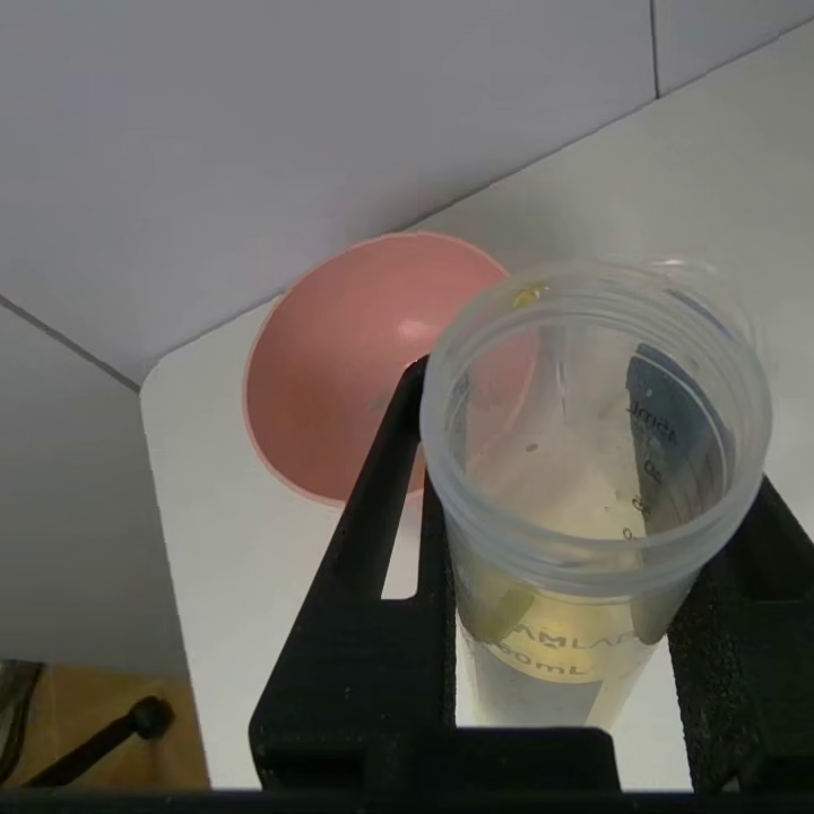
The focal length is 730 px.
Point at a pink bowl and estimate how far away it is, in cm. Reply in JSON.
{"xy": [361, 314], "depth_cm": 41.2}
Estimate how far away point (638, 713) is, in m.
0.333
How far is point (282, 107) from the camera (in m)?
0.375
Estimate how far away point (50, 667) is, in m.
1.274
